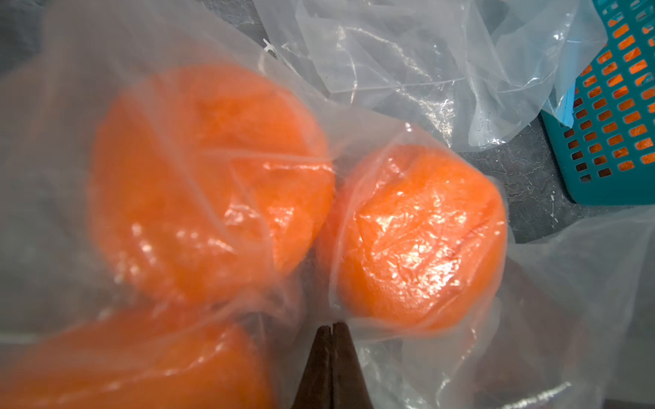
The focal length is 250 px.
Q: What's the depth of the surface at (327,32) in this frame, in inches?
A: The depth is 5.5 inches.
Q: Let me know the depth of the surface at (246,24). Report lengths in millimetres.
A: Somewhere near 136 millimetres.
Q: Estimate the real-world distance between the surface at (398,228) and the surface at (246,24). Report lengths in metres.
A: About 0.131 metres.
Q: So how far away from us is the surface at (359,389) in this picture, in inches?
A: Somewhere near 2.6 inches.
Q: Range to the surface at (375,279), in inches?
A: About 3.3 inches from the camera.
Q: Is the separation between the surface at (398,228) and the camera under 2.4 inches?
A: nope
